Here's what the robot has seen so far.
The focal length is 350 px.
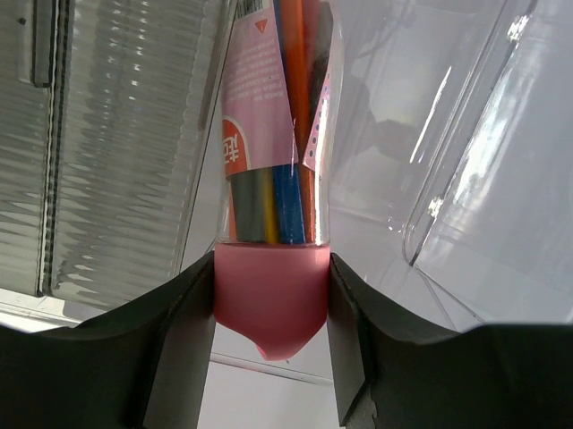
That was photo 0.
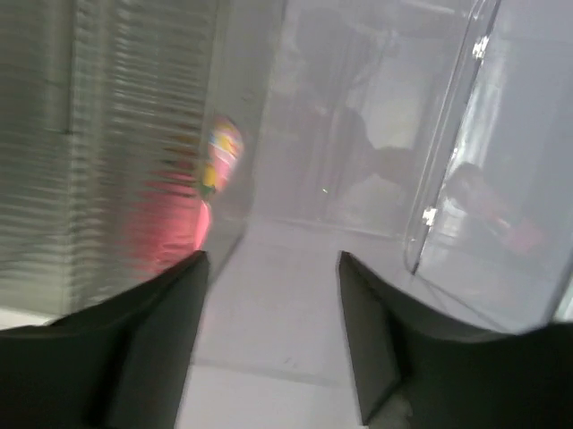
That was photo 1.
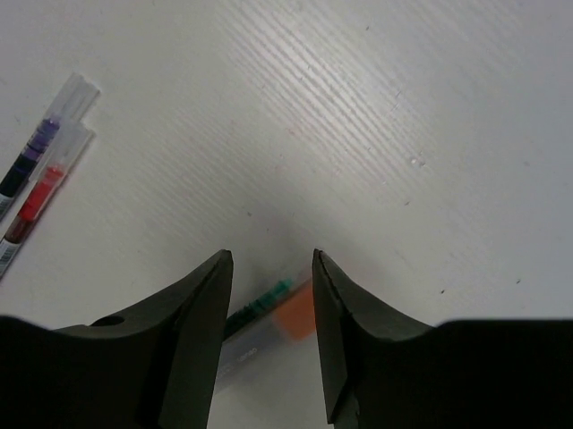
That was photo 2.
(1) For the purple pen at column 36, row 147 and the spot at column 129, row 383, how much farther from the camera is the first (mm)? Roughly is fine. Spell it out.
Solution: one hundred forty millimetres
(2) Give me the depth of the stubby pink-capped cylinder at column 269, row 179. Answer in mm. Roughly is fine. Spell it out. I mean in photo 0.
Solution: one hundred thirteen millimetres
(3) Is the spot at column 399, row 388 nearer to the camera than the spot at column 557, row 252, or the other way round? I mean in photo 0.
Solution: the spot at column 399, row 388
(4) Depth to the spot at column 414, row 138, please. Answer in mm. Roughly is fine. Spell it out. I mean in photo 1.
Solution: three hundred thirteen millimetres
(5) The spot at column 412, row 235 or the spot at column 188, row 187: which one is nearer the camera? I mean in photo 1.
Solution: the spot at column 188, row 187
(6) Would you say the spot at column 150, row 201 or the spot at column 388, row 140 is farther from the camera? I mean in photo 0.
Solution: the spot at column 388, row 140
